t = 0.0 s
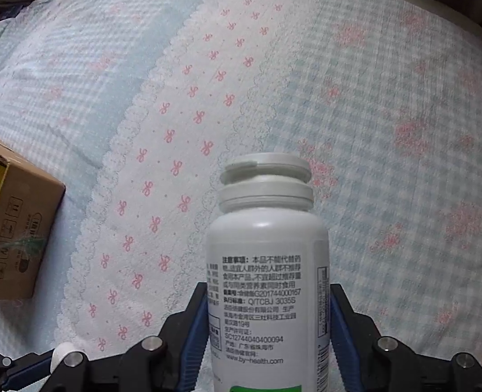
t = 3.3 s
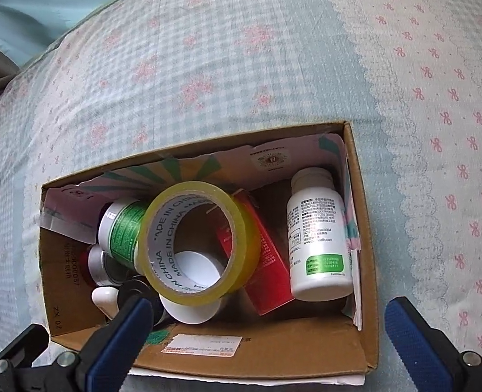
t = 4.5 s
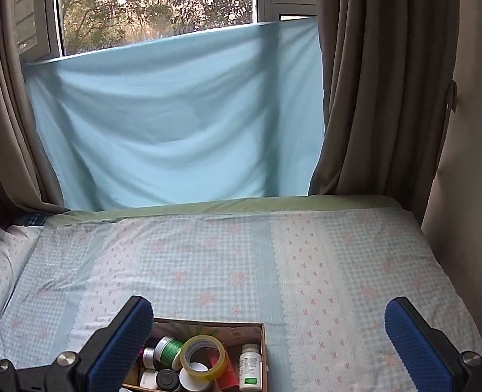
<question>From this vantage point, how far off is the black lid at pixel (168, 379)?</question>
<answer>Approximately 47 cm.</answer>
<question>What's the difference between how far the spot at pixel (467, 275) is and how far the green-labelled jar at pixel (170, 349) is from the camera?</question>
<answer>Approximately 17 cm.</answer>
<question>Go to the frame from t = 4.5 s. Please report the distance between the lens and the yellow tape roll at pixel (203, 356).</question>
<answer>Approximately 56 cm.</answer>
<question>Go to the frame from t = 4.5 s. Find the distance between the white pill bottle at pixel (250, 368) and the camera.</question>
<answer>Approximately 49 cm.</answer>
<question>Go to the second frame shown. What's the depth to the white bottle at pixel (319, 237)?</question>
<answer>Approximately 19 cm.</answer>
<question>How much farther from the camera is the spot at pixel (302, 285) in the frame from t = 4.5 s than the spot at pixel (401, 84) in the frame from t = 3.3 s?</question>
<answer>45 cm.</answer>
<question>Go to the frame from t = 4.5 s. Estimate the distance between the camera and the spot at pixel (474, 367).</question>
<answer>Approximately 5 cm.</answer>
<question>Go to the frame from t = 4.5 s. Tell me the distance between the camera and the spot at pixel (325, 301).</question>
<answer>Approximately 65 cm.</answer>
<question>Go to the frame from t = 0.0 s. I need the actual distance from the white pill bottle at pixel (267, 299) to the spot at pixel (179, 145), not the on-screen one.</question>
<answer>Approximately 24 cm.</answer>
